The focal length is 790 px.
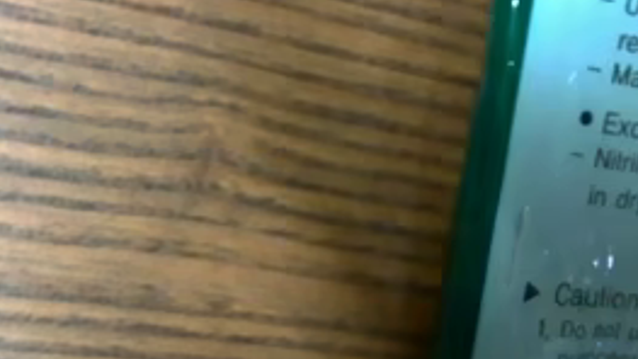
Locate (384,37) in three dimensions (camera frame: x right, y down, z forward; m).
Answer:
(0.007, -0.015, 0.085)

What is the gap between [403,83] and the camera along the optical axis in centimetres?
8.6

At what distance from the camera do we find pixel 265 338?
0.088 m

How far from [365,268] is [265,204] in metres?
0.013

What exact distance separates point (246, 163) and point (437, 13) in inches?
1.02

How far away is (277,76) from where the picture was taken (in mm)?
84

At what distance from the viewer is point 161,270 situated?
85 millimetres

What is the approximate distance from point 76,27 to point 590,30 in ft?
0.172

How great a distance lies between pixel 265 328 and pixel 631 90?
49 millimetres

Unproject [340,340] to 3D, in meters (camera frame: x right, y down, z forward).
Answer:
(0.003, 0.018, 0.089)

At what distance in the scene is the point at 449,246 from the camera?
90 millimetres

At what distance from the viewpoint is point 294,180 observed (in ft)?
0.282

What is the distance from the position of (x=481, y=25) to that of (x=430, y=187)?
19mm

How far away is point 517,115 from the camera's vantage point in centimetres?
8.6

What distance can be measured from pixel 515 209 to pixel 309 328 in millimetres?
27

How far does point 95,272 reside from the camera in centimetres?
8.4

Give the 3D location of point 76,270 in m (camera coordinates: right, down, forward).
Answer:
(-0.024, 0.009, 0.084)

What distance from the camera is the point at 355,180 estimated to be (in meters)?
0.087
